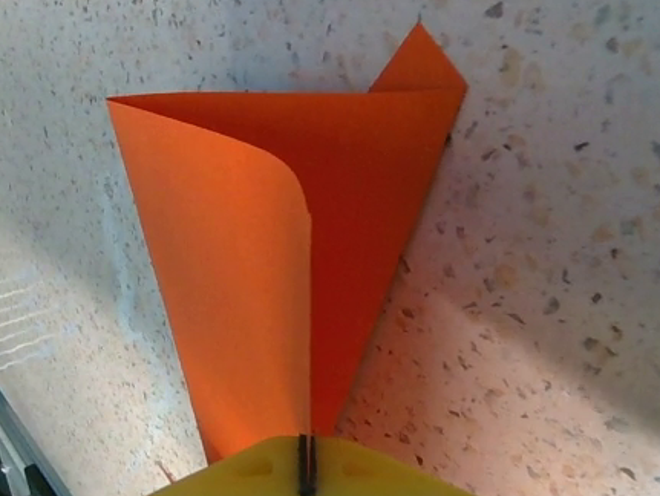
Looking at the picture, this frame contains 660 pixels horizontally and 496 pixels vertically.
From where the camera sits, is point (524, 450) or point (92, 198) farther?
point (92, 198)

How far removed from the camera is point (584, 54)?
3.27 inches

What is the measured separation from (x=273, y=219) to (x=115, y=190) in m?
0.132

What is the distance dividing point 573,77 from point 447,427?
2.85 inches

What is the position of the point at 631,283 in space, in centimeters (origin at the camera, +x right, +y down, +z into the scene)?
(4.3, 0.5, 8.7)

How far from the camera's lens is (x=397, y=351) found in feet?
0.421

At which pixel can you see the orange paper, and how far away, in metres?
[314,227], 0.101 metres

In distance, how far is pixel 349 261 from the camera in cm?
10.8

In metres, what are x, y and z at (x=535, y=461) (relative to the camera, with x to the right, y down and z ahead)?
(0.037, 0.039, 0.109)

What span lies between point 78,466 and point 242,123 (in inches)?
15.07

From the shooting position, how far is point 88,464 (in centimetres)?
38.5

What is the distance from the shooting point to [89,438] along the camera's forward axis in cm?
36.0

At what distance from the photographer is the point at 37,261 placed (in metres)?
0.334

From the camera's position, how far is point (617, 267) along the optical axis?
3.47 inches

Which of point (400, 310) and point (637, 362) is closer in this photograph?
point (637, 362)

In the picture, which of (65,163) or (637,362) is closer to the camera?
(637,362)

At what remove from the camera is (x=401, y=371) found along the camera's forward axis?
12.9 cm
